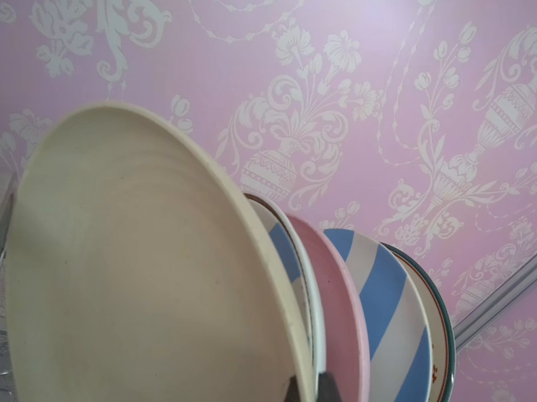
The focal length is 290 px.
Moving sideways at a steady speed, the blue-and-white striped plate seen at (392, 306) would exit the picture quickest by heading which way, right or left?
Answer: right
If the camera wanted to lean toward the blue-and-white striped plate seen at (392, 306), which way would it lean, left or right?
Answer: right
